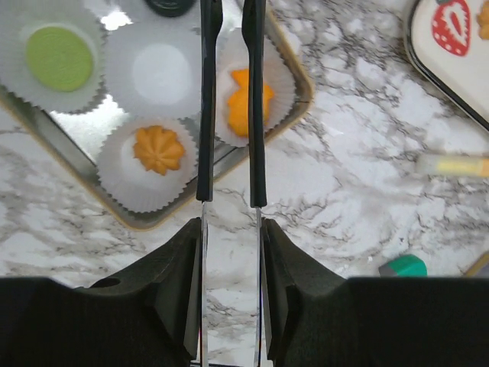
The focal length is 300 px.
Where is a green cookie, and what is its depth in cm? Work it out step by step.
Position in the image: (58, 55)
Endpoints: (38, 79), (79, 37)
Span in pixels = √((79 − 38)² + (79 − 37)²) = 59 px
Actual span ≈ 4.5 cm
Depth = focal length × actual span ÷ span in pixels = 300 × 4.5 ÷ 59 = 22.9 cm
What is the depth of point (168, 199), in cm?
26.2
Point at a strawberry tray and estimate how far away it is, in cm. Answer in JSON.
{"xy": [445, 30], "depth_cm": 30.1}
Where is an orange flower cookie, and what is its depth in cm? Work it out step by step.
Position in the image: (158, 149)
Endpoints: (136, 143), (181, 156)
Span in pixels = √((181 − 136)² + (156 − 143)²) = 47 px
Actual span ≈ 3.9 cm
Depth = focal length × actual span ÷ span in pixels = 300 × 3.9 ÷ 47 = 24.9 cm
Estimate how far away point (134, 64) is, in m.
0.245
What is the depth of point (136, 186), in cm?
26.9
